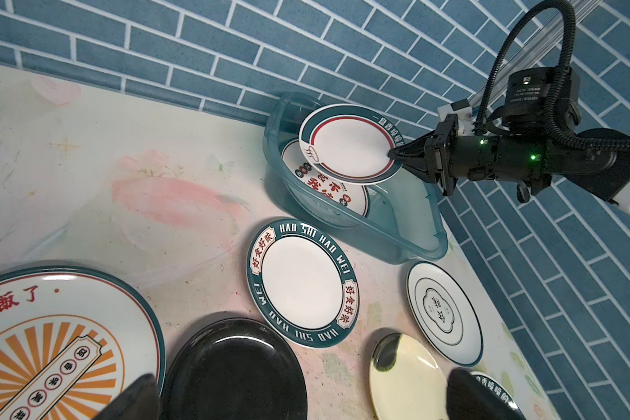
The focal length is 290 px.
(1) After a top-bottom mirror of this image, would the part of the teal-and-red-rimmed plate located at [16, 360] sit in the right or left half?
Solution: left
(2) Could the gripper sweep through the whole left half of the photo and hit the part of the teal-and-red-rimmed plate located at [16, 360]?
Solution: yes
